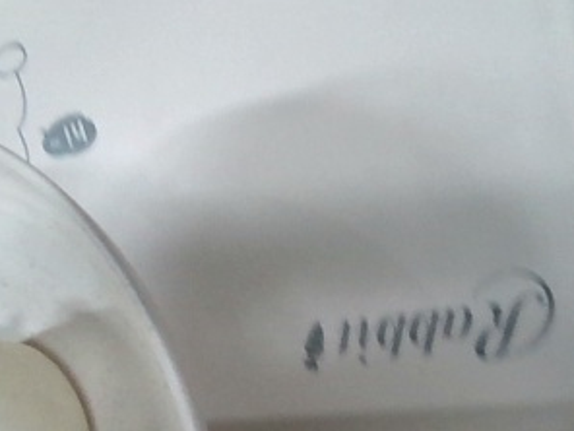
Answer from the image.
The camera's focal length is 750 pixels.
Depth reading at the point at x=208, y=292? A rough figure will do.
roughly 281 millimetres
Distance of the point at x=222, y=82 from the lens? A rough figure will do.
roughly 273 millimetres
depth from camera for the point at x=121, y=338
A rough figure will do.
roughly 176 millimetres
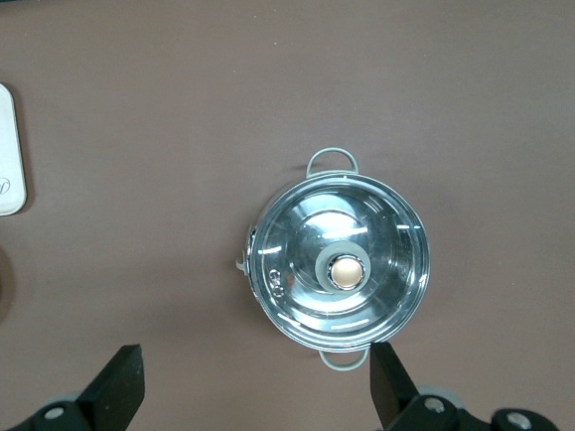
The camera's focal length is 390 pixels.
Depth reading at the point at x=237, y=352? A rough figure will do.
roughly 652 millimetres
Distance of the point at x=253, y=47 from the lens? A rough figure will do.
roughly 626 millimetres
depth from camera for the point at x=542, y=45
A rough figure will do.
roughly 632 millimetres
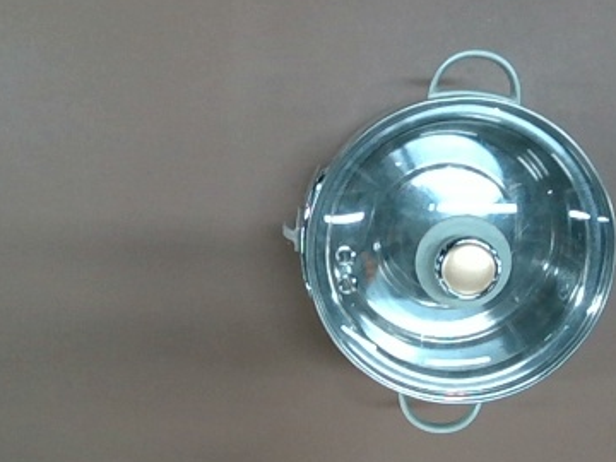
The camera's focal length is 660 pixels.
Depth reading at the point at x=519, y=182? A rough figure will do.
roughly 570 millimetres
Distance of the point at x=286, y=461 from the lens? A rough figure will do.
roughly 681 millimetres
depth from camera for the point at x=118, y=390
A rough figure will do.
roughly 690 millimetres
